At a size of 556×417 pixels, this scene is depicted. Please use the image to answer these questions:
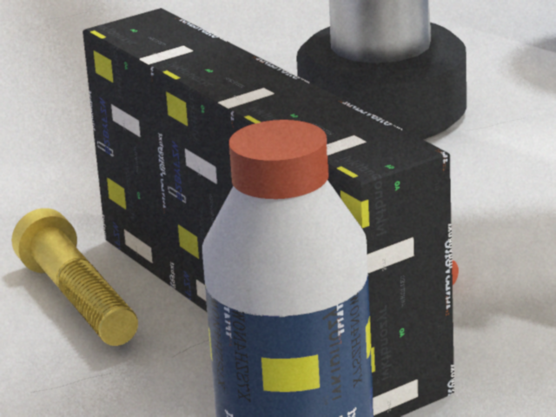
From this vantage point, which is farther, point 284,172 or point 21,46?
point 21,46

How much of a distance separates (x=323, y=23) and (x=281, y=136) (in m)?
0.421

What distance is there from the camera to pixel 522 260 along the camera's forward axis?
2.486ft

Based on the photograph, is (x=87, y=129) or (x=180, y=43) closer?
(x=180, y=43)

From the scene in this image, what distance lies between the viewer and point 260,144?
1.925 feet

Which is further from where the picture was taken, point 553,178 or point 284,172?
point 553,178

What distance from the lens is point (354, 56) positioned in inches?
33.90

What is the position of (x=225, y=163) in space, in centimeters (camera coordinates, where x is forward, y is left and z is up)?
(68.5, 1.9, 1.6)

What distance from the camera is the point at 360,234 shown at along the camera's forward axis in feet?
1.972

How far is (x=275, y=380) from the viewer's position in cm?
59.8

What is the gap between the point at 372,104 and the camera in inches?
33.47

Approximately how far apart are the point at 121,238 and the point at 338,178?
17.8 cm

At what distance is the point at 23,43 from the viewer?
1.004 m

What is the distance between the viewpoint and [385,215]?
2.044ft

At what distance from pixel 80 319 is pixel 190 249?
51 millimetres

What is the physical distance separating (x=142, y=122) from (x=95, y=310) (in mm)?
77

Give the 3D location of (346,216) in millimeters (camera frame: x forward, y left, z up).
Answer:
(597, -21, -3)
